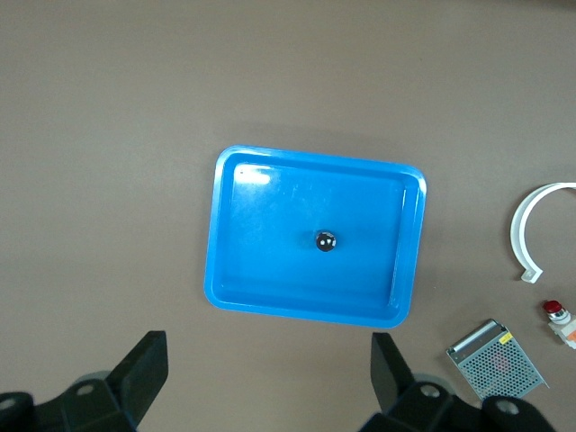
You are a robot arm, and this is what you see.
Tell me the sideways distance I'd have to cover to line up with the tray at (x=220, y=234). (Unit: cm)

Left 10 centimeters

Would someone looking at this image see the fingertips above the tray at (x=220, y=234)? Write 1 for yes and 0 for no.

0

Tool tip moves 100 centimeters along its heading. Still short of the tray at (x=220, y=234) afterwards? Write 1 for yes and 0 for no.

0

